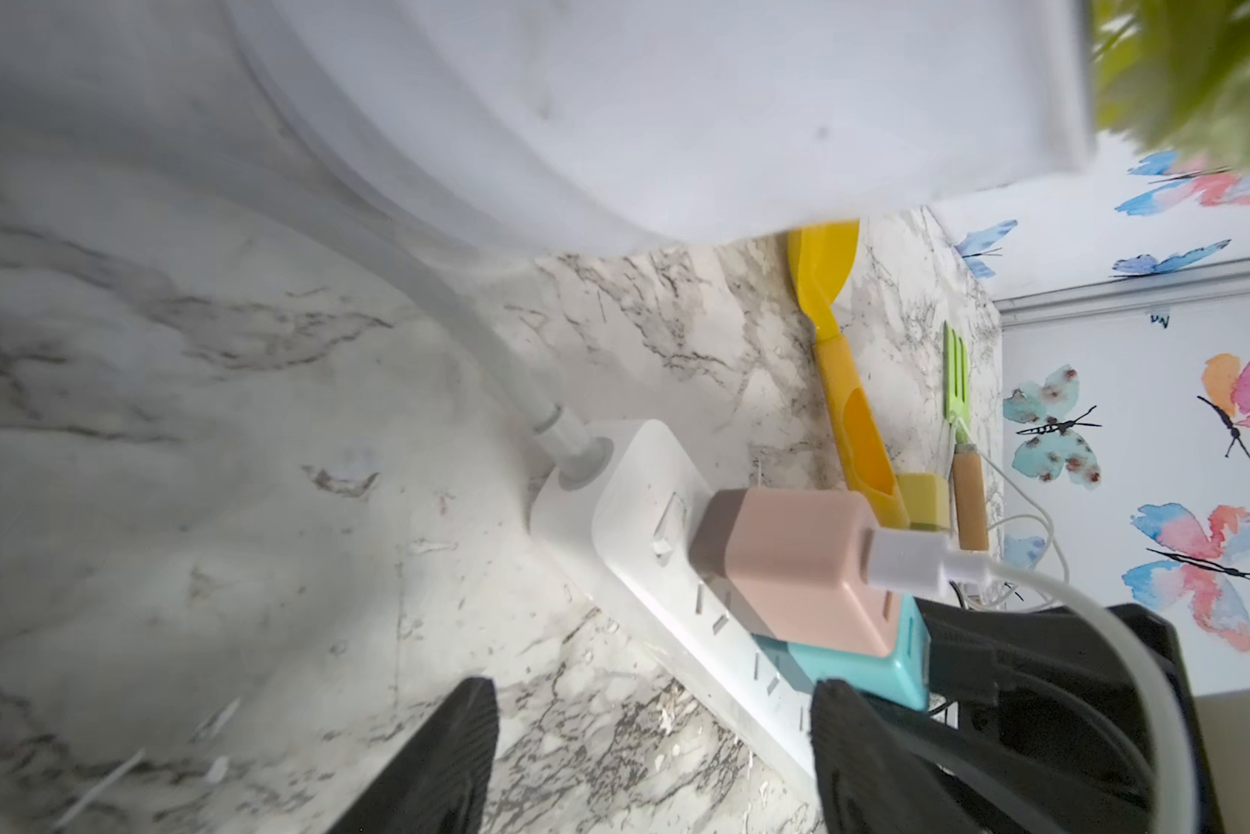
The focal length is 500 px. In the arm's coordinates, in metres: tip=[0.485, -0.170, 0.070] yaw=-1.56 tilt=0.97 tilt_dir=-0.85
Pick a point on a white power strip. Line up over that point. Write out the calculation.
White power strip: pixel (616, 528)
Spot straight below the gripper: (502, 637)
Offset right in the image ≈ 0.013 m
Offset up in the image ≈ 0.027 m
Image right, in the arm's axes = (cos(yaw), sin(yaw)) = (cos(-1.56), sin(-1.56)) = (0.011, -1.000)
Image up, in the arm's axes = (-sin(yaw), cos(yaw)) = (1.000, 0.011)
Move = offset right × image right + offset up × image up = 0.013 × (0.011, -1.000) + 0.027 × (1.000, 0.011) = (0.027, -0.013) m
Target = tip + move = (0.485, -0.170) + (0.027, -0.013) = (0.512, -0.183) m
Distance to move = √(0.027² + (-0.013)²) = 0.030 m
Lined up to begin with (within 0.02 m)? 0.030 ≥ 0.02, so no
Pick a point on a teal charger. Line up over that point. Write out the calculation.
Teal charger: pixel (893, 677)
Spot straight below the gripper: (502, 637)
Offset right in the image ≈ 0.075 m
Offset up in the image ≈ -0.012 m
Image right, in the arm's axes = (cos(yaw), sin(yaw)) = (cos(-1.56), sin(-1.56)) = (0.011, -1.000)
Image up, in the arm's axes = (-sin(yaw), cos(yaw)) = (1.000, 0.011)
Move = offset right × image right + offset up × image up = 0.075 × (0.011, -1.000) + (-0.012) × (1.000, 0.011) = (-0.011, -0.075) m
Target = tip + move = (0.485, -0.170) + (-0.011, -0.075) = (0.474, -0.245) m
Distance to move = √((-0.011)² + (-0.075)²) = 0.076 m
Lined up to begin with (within 0.02 m)? 0.076 ≥ 0.02, so no
